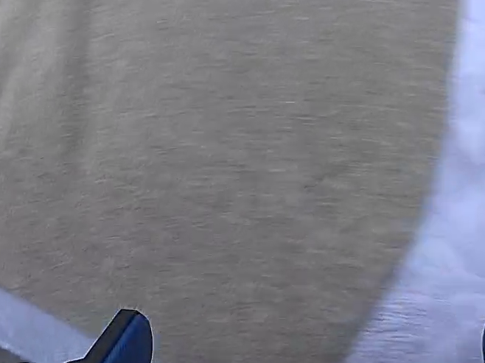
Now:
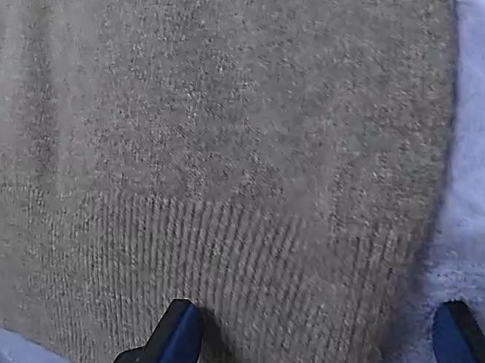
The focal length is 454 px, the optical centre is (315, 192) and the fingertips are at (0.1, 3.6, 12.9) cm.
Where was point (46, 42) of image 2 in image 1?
[86, 32]
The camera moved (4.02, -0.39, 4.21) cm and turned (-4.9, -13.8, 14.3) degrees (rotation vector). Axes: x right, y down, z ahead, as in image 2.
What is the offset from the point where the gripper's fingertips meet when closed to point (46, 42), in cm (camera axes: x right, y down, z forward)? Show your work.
In image 1: (86, 32)
Lens distortion: large, but it mostly cancels out here
With the camera's turn undone = (86, 32) rotated by (4.9, 13.8, -14.3) degrees = (172, 50)
Disparity in x = 172 - 46 = 126 px
Pixels from centre = 172 - 315 = -143 px
Depth = (focal length * move right - pixels from centre * move ahead) / disparity = (454 * 4.02 - (-143) * 4.21) / 126 = (1825.08 - (-602.03)) / 126 = 2427.11 / 126 = 19.3 cm
Right of the camera ≈ -13.8 cm
Down from the camera ≈ -7.7 cm
Offset = (right, down, depth) - fingertips = (-13.8, -7.7, 19.3) - (0.1, 3.6, 12.9) = (-13.9, -11.3, 6.4) cm
Between the fingers? no
